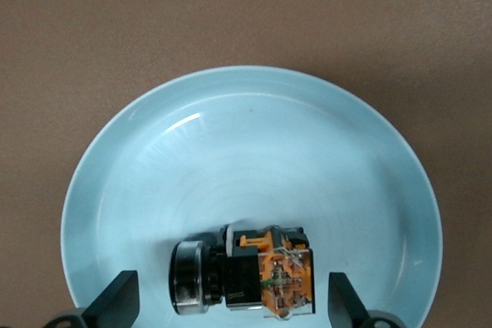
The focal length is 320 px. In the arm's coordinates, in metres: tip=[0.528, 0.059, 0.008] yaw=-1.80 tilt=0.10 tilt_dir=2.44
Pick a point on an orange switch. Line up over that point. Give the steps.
Orange switch: at (247, 274)
Where the gripper would land: (233, 289)
Error right in the image ≈ 0.009 m
Error up in the image ≈ 0.018 m
Image right, in the arm's axes = (cos(yaw), sin(yaw)) = (cos(-1.80), sin(-1.80)) = (-0.227, -0.974)
Image up, in the arm's axes = (-sin(yaw), cos(yaw)) = (0.974, -0.227)
Move = error right * image right + error up * image up = 0.009 * (-0.227, -0.974) + 0.018 * (0.974, -0.227) = (0.015, -0.013) m
Goal = tip + move = (0.528, 0.059) + (0.015, -0.013) = (0.543, 0.046) m
Length of the move = sqrt(0.015^2 + (-0.013)^2) = 0.01985 m
Already lined up (within 0.02 m)? 0.01985 < 0.02, so yes
